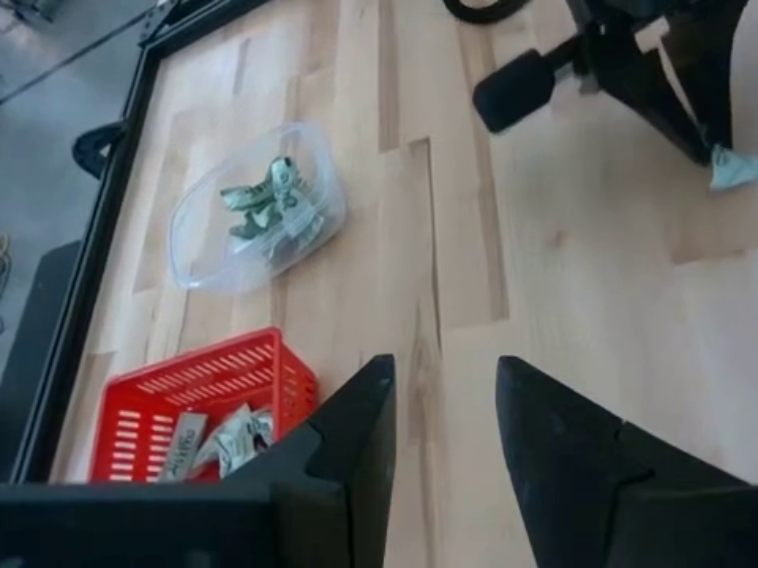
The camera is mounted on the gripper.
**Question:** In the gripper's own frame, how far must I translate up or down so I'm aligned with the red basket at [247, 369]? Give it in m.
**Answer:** Down: 0.107 meters.

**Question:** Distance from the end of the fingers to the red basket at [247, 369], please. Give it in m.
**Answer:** Approximately 0.250 meters.

